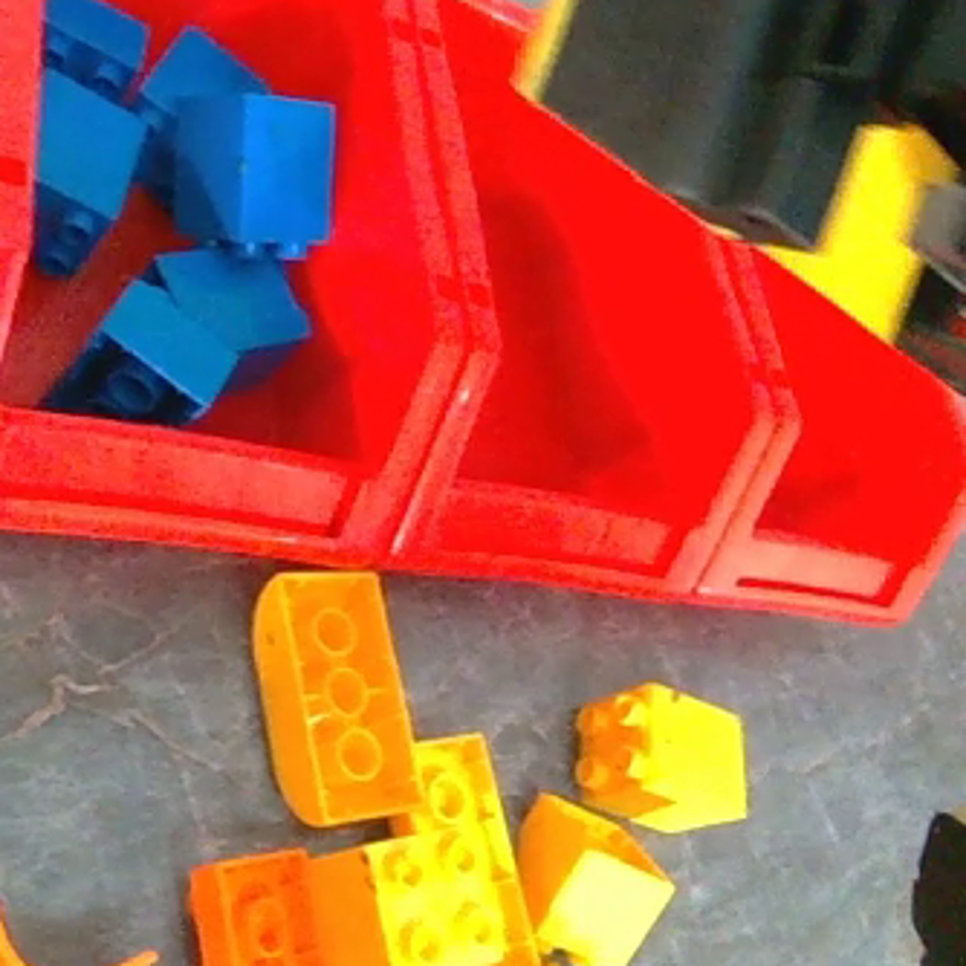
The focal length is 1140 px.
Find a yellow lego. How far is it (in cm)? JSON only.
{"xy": [600, 895], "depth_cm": 30.5}
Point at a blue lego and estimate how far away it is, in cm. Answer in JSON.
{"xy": [93, 137], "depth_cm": 30.4}
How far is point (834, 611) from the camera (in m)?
0.410
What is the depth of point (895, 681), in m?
0.464
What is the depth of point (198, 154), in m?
0.312
